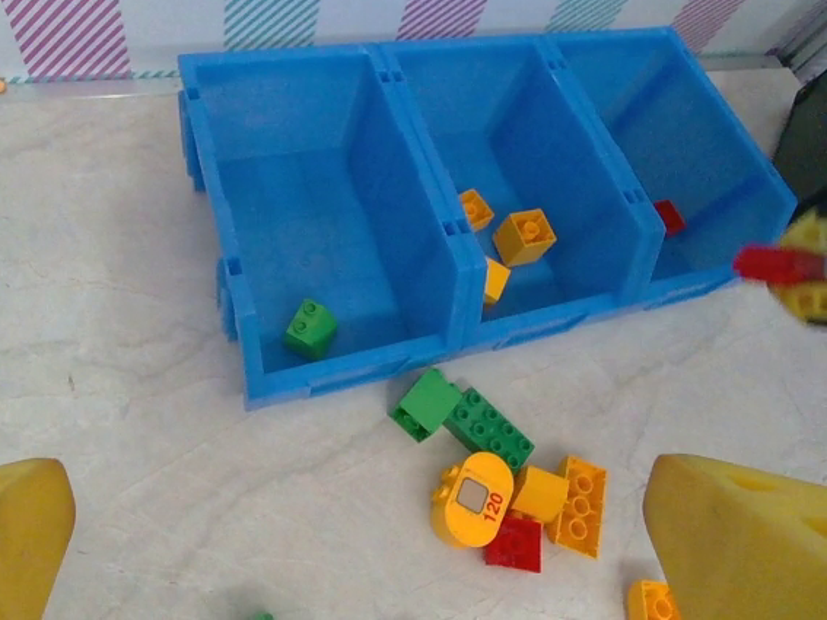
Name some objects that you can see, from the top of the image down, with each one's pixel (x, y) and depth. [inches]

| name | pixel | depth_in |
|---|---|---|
| blue plastic bin | [493, 117] | 21.6 |
| blue plastic bin | [681, 139] | 21.2 |
| blue plastic bin | [305, 161] | 20.2 |
| yellow toy scale block | [479, 215] | 20.0 |
| red toy block | [673, 221] | 21.4 |
| yellow toy scale block | [522, 238] | 18.7 |
| yellow toy scale block | [498, 274] | 18.2 |
| green toy block | [311, 331] | 16.3 |
| green toy block | [431, 400] | 16.0 |
| green toy block | [474, 420] | 16.6 |
| yellow toy scale block | [540, 495] | 15.6 |
| yellow toy scale block | [470, 502] | 14.9 |
| yellow toy scale block | [578, 525] | 15.8 |
| red toy block | [518, 543] | 15.2 |

